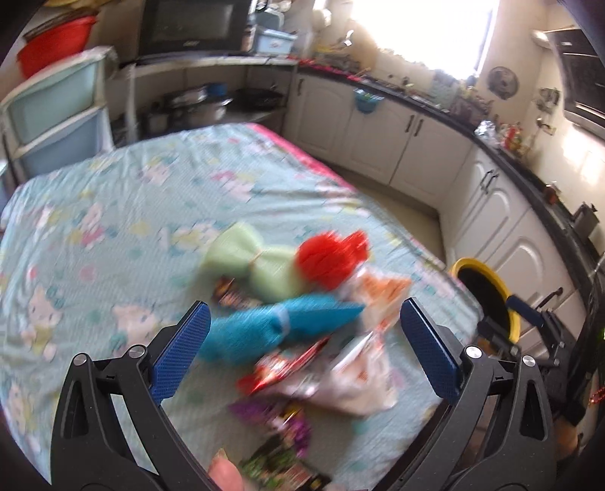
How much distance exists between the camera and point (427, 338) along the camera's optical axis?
8.1 centimetres

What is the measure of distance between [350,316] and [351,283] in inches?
1.73

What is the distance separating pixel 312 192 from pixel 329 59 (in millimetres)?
1680

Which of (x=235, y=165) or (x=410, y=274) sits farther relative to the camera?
(x=235, y=165)

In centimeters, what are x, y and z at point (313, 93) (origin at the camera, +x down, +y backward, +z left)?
(-97.5, -131.7, -7.3)

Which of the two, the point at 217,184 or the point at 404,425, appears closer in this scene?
the point at 404,425

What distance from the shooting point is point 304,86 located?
51.38 inches

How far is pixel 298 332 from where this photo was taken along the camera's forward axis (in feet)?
0.700

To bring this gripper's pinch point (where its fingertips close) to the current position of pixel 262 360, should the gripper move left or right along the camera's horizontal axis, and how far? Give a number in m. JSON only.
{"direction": "left", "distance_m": 0.034}

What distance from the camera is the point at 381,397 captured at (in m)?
0.159

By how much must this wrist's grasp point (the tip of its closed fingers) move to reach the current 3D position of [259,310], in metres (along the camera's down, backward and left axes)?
(0.027, -0.068, 0.038)

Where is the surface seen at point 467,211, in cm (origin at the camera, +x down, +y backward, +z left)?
(-15.8, -103.1, -89.9)

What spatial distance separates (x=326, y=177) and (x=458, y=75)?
1.818 meters

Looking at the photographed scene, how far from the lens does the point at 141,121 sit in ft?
2.412

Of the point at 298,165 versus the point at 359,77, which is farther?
the point at 359,77

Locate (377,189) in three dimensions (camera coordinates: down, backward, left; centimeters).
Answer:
(-37.0, -160.6, -54.6)

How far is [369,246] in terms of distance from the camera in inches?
14.76

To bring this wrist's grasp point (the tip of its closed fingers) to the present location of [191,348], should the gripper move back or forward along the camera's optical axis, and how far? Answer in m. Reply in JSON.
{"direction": "back", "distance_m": 0.046}

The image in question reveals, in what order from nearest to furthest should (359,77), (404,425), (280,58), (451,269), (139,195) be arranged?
(404,425)
(139,195)
(451,269)
(280,58)
(359,77)

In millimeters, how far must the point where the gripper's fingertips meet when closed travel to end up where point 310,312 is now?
90

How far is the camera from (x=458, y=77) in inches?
47.08

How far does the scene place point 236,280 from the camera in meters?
0.260

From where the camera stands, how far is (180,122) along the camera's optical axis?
0.822 m

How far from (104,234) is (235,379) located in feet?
0.955

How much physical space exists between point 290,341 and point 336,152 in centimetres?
153.6

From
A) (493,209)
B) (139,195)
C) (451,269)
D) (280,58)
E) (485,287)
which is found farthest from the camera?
(280,58)

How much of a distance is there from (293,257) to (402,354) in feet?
0.612
